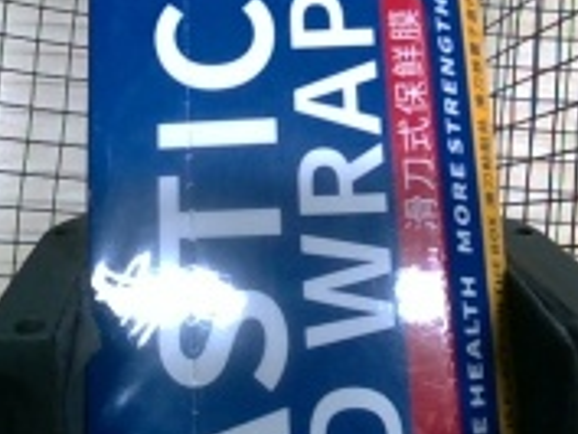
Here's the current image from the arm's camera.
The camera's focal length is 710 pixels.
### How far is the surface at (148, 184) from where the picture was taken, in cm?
Around 8.3 cm.

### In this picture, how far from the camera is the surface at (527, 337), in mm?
82 mm, roughly.

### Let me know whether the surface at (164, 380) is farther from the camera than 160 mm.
no

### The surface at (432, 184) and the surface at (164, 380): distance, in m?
My estimate is 0.038 m.

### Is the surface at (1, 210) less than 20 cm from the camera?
no

